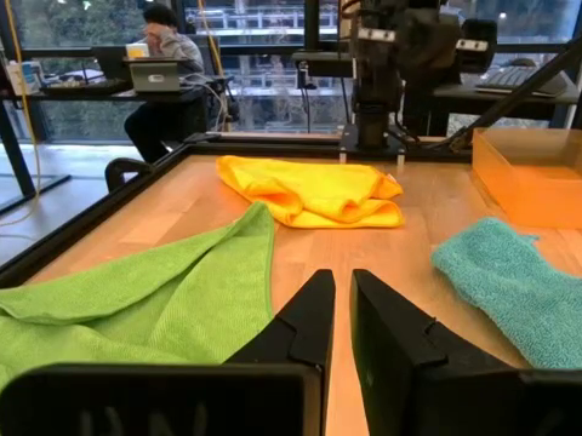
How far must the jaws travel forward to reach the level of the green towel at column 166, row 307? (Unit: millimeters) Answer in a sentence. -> Depth-wise, along the approach, the green towel at column 166, row 307 lies in front of the fingers by 195 millimeters.
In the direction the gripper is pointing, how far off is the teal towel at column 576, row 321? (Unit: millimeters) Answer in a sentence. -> In the pointing direction, the distance still to close between the jaws and the teal towel at column 576, row 321 is 158 millimeters.
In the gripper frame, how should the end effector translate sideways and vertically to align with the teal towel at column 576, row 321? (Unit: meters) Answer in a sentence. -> In the gripper's frame, pointing the fingers straight at the teal towel at column 576, row 321 calls for a shift of 0.196 meters to the right and 0.117 meters down.
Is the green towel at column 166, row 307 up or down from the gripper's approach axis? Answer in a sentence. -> To aim directly at the green towel at column 166, row 307, the end effector must shift, in its own frame, down.
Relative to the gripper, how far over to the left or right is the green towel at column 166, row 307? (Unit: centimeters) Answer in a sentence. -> With respect to the gripper tips, the lateral displacement of the green towel at column 166, row 307 is 13.1 centimeters to the left.
